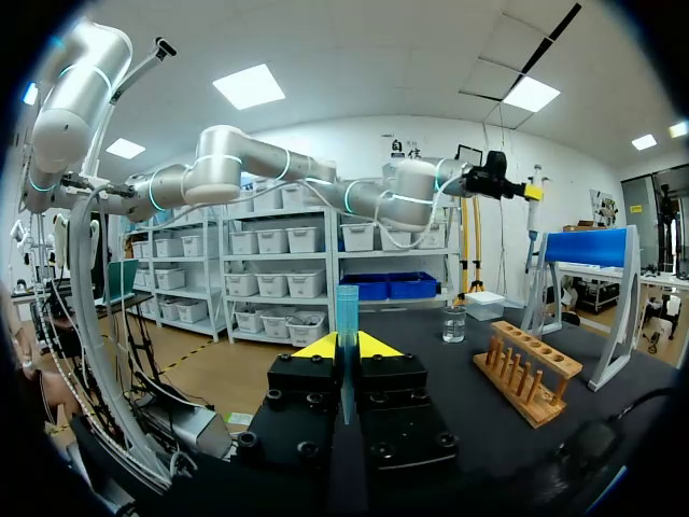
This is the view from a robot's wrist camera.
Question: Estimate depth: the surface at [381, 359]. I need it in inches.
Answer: 3.6 inches

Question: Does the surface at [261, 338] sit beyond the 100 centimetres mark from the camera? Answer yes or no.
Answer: yes

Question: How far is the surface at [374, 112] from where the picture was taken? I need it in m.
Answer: 2.395 metres

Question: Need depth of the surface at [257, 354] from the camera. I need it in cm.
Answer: 189.0 centimetres

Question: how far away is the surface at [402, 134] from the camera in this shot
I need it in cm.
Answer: 243.8 centimetres

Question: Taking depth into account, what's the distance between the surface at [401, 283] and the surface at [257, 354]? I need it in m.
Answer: 1.494 metres

